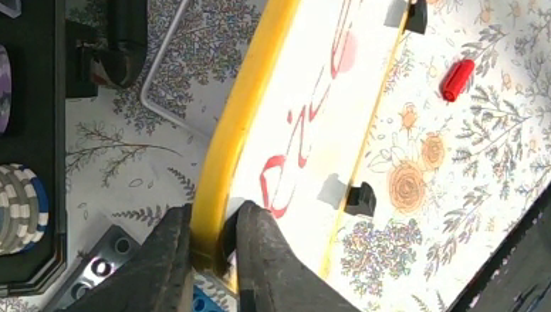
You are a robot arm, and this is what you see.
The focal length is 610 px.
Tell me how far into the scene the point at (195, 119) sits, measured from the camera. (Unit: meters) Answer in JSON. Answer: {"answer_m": 0.371}
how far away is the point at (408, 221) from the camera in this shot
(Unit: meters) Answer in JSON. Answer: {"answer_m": 0.480}
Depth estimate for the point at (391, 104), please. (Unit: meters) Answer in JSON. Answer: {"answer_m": 0.471}
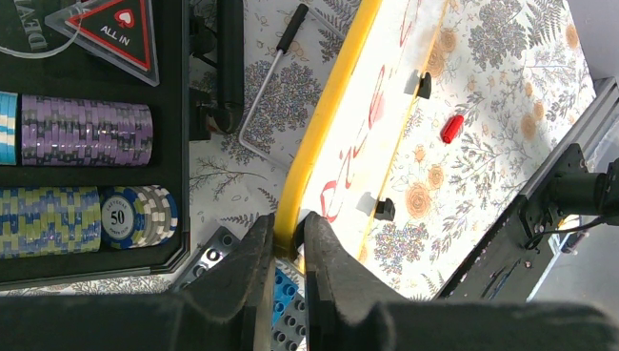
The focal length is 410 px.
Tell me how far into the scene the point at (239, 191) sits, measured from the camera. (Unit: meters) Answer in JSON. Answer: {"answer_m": 0.351}
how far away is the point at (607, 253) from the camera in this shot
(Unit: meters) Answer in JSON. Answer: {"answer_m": 0.737}
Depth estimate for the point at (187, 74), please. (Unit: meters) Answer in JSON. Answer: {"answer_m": 0.277}
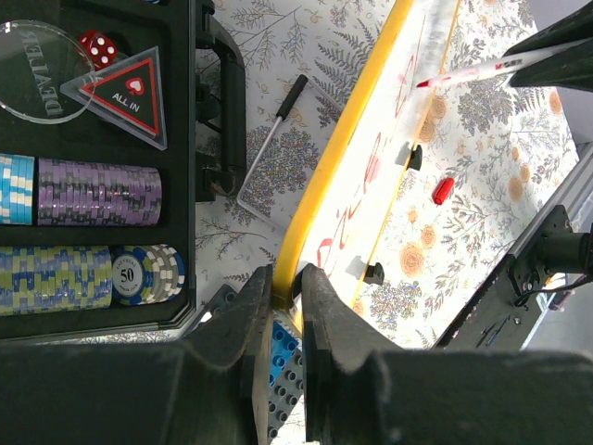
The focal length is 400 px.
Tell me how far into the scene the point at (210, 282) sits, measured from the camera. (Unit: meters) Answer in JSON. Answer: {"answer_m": 0.340}
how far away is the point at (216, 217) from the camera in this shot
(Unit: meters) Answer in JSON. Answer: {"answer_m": 0.347}
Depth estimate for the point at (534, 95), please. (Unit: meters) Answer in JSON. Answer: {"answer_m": 0.659}
